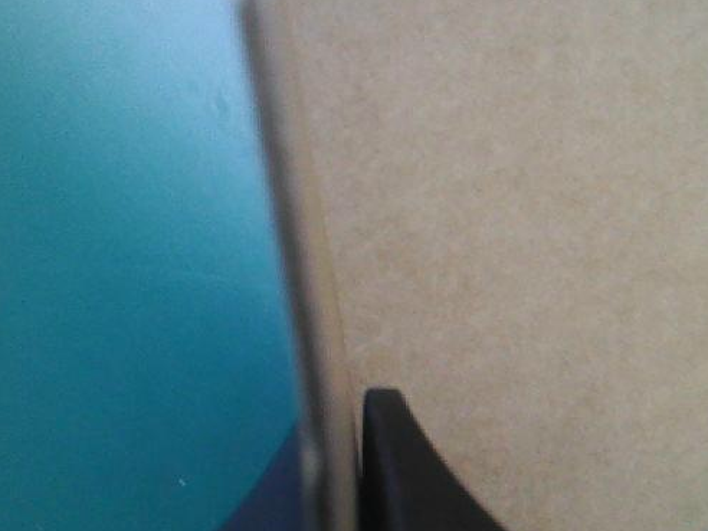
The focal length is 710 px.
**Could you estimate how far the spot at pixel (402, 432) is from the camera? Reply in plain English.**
Relative to the camera, the spot at pixel (402, 432) sits at a depth of 3.9 inches.

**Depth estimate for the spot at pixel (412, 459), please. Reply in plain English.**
The spot at pixel (412, 459) sits 3.6 inches from the camera.

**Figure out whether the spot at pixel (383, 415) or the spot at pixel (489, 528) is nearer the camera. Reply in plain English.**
In the depth comparison of the spot at pixel (489, 528) and the spot at pixel (383, 415), the closer one is the spot at pixel (489, 528).

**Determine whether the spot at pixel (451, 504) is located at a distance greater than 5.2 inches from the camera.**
No

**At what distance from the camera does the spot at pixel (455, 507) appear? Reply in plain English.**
From the lens, the spot at pixel (455, 507) is about 3.2 inches away.

